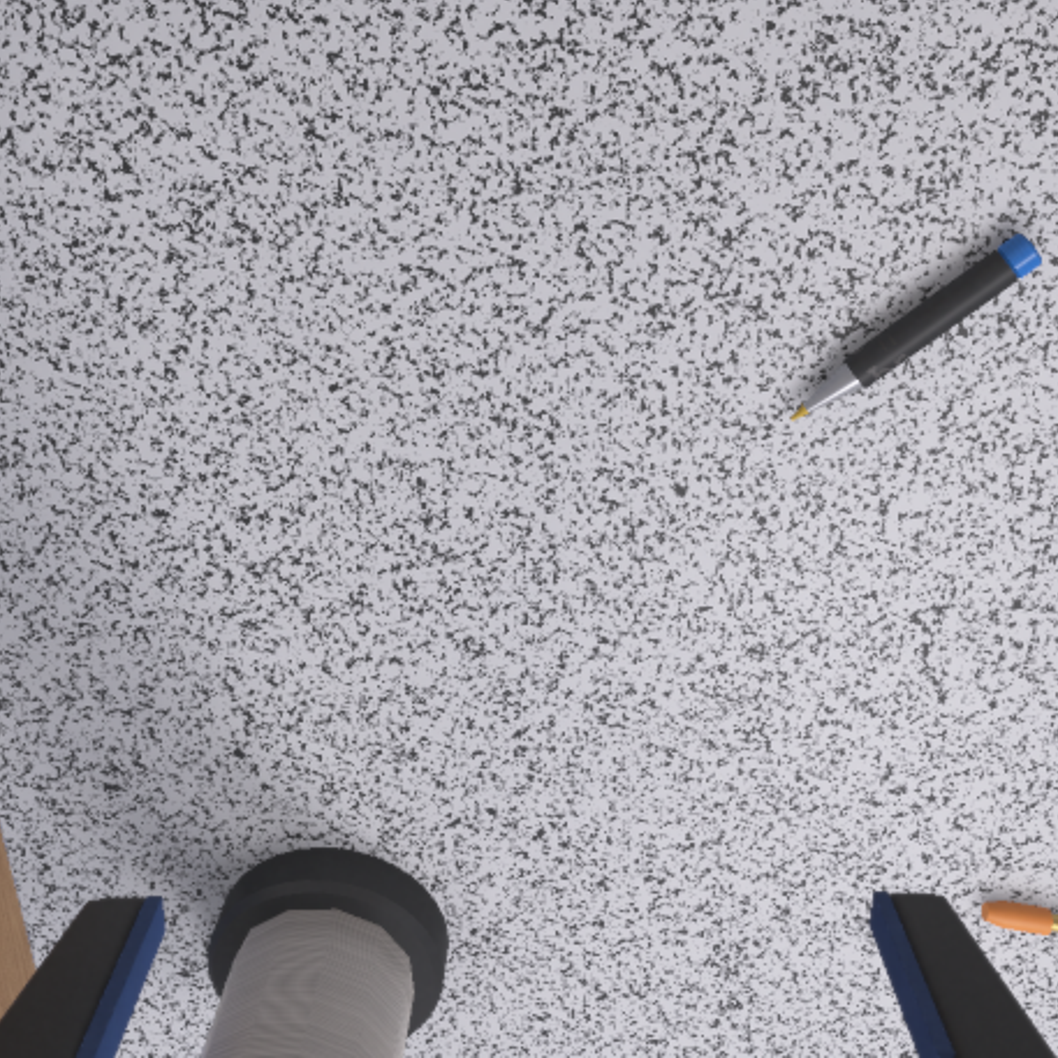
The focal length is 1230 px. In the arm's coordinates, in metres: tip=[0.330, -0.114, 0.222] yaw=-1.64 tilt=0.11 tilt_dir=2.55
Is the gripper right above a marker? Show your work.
Marker: at (927, 320)
Spot straight below the gripper: (570, 302)
Offset right in the image: about 0.106 m
Offset up in the image: about 0.001 m
Image right, in the arm's axes = (cos(yaw), sin(yaw)) = (cos(-1.64), sin(-1.64)) = (-0.069, -0.998)
Image up, in the arm's axes = (-sin(yaw), cos(yaw)) = (0.998, -0.069)
Move = offset right * image right + offset up * image up = 0.106 * (-0.069, -0.998) + 0.001 * (0.998, -0.069) = (-0.006, -0.106) m
New position = tip + move = (0.330, -0.114) + (-0.006, -0.106) = (0.324, -0.220) m
Distance to move = sqrt((-0.006)^2 + (-0.106)^2) = 0.106 m
Lined up (within 0.02 m)? 0.106 >= 0.02, so no
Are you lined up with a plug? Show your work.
Plug: at (1047, 922)
Spot straight below the gripper: (570, 302)
Offset right in the image: about 0.185 m
Offset up in the image: about -0.234 m
Image right, in the arm's axes = (cos(yaw), sin(yaw)) = (cos(-1.64), sin(-1.64)) = (-0.069, -0.998)
Image up, in the arm's axes = (-sin(yaw), cos(yaw)) = (0.998, -0.069)
Move = offset right * image right + offset up * image up = 0.185 * (-0.069, -0.998) + (-0.234) * (0.998, -0.069) = (-0.246, -0.168) m
New position = tip + move = (0.330, -0.114) + (-0.246, -0.168) = (0.084, -0.282) m
Distance to move = sqrt((-0.246)^2 + (-0.168)^2) = 0.298 m
Lined up (within 0.02 m)? 0.298 >= 0.02, so no
